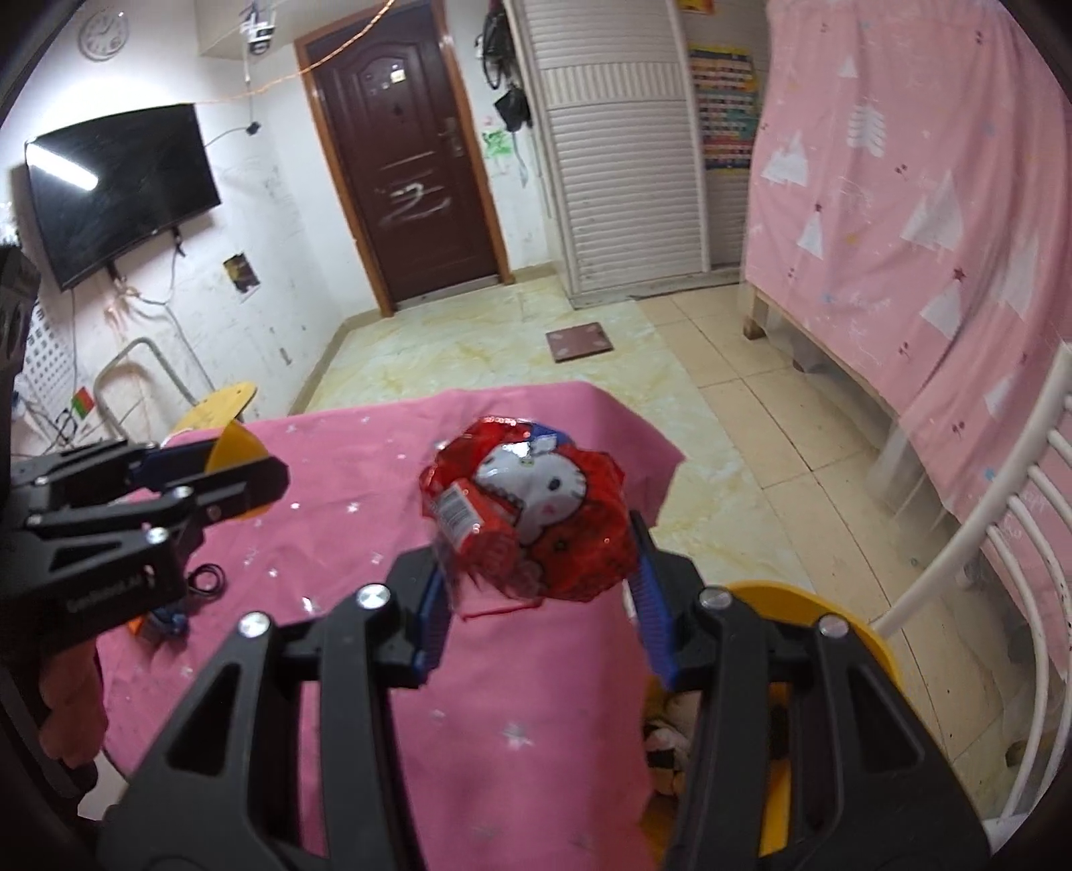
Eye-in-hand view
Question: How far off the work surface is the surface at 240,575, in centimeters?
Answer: About 0.0 cm.

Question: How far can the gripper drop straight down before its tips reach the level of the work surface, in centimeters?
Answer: About 7.0 cm.

